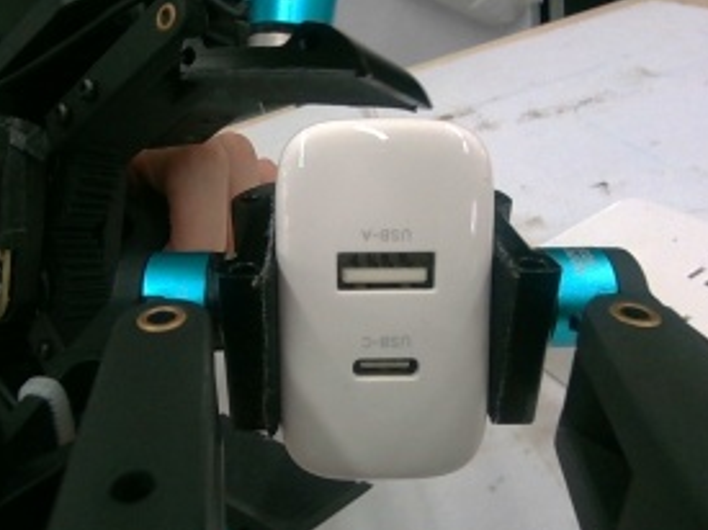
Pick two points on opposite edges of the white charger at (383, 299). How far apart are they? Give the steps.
Real span ≈ 5.9 cm
Edges: (383, 119), (383, 477)
Span in pixels = 477 − 119 = 358 px
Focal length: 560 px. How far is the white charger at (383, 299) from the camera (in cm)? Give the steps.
Depth = focal length × real span / span in pixels = 560 × 5.9 / 358 = 9.2 cm
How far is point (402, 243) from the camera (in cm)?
9.0
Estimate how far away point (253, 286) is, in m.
0.082
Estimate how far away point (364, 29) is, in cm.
175.9
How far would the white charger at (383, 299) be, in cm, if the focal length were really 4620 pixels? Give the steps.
Depth = focal length × real span / span in pixels = 4620 × 5.9 / 358 = 76.1 cm
